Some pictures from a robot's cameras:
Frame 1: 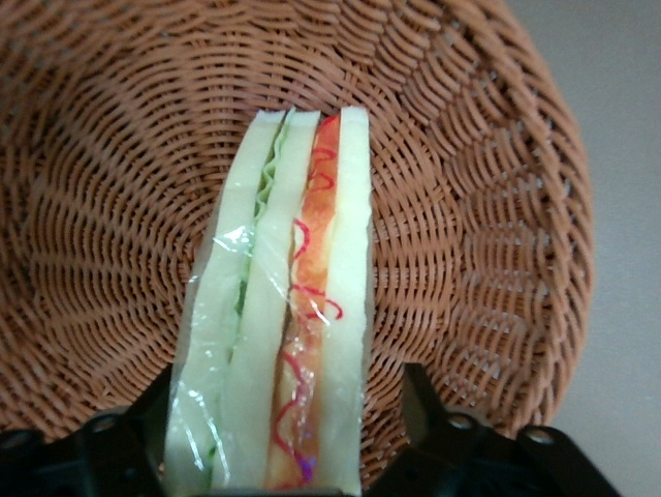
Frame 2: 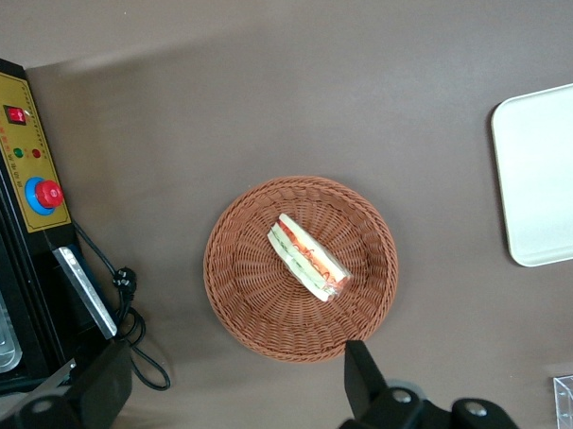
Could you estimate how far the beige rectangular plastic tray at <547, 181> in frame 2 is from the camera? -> Approx. 56.7 cm.
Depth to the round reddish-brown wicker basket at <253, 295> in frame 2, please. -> Approx. 60.2 cm.
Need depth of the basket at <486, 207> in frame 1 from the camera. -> Approx. 17.5 cm.
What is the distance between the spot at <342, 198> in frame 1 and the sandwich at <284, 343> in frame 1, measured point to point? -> Approx. 5.0 cm.
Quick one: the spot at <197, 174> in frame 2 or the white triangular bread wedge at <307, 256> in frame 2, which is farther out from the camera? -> The spot at <197, 174> in frame 2.
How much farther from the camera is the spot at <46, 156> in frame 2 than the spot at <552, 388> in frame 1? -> 41.5 cm.
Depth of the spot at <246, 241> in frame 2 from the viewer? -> Approx. 58.8 cm.
